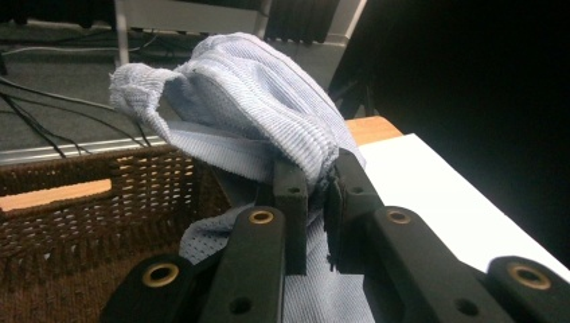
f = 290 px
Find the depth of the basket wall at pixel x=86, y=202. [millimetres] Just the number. 277
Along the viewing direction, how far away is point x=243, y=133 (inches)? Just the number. 4.5
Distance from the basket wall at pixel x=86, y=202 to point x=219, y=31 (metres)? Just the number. 1.637
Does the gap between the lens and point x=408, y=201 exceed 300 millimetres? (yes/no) yes
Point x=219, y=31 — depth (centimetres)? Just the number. 169.3
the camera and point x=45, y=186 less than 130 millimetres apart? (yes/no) no
